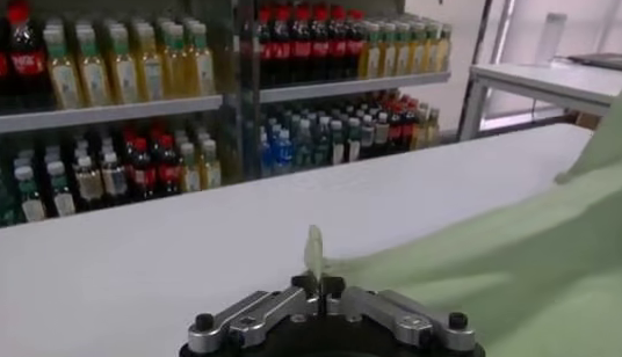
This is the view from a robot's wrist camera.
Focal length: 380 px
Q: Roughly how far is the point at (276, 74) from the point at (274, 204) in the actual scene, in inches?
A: 34.3 in.
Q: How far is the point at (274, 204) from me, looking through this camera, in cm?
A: 46.3 cm.
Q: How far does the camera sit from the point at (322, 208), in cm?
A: 46.5 cm.
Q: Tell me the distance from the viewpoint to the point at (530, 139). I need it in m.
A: 0.732 m.
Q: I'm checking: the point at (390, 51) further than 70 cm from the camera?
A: Yes.
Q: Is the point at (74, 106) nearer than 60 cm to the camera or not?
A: No.
